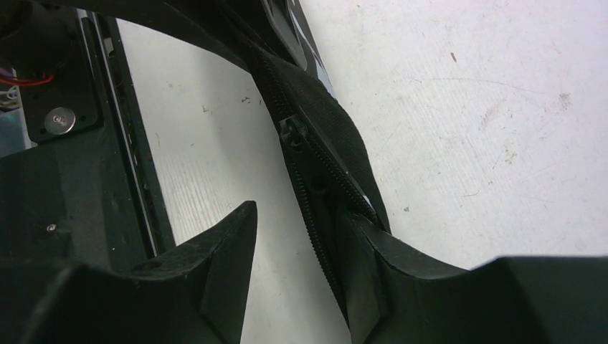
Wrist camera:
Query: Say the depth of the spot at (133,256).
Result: 29.2 centimeters.
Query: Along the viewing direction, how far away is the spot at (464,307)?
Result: 4.0 centimeters.
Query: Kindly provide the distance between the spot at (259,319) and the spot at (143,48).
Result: 31.0 centimeters.
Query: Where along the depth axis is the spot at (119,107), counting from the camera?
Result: 32.8 centimeters.
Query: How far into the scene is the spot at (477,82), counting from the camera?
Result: 34.2 centimeters.
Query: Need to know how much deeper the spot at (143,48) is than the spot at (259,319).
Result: 6.3 centimeters.
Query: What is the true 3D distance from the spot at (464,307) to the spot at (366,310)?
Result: 4.7 centimeters.
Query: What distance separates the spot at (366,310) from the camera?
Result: 8.3 centimeters.
